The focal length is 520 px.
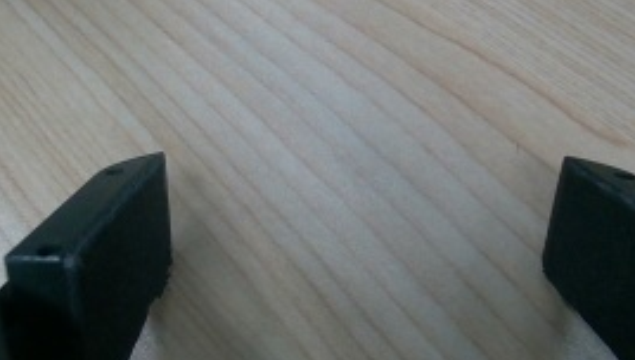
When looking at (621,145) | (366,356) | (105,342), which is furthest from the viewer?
(621,145)

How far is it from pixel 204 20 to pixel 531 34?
0.083 meters

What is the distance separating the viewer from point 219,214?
10.6 cm

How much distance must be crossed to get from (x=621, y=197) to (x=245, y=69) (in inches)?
3.30

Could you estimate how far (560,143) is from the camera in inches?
4.54

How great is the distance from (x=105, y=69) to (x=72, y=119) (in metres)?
0.015

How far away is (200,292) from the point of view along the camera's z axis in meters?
0.099

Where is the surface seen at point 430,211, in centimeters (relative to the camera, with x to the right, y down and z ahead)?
(2.3, 0.7, 10.8)

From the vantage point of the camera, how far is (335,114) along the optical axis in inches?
4.64

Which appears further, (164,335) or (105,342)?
(164,335)

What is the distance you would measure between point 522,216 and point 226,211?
0.061 m

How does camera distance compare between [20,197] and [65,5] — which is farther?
[65,5]

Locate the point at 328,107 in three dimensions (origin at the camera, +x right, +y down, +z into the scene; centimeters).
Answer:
(0.2, -1.7, 11.9)

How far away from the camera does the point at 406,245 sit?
4.10 inches

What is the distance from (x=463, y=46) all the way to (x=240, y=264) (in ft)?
0.250

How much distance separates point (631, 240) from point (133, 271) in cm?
7.0

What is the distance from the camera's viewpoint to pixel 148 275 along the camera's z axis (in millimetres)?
80

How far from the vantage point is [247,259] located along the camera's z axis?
102 mm

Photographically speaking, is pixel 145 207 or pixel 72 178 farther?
pixel 72 178

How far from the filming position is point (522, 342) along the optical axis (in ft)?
0.315

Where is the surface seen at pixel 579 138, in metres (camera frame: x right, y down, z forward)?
(0.059, -0.009, 0.116)

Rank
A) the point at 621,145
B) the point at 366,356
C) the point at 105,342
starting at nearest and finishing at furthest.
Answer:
1. the point at 105,342
2. the point at 366,356
3. the point at 621,145

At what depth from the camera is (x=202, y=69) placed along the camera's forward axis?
0.404 feet
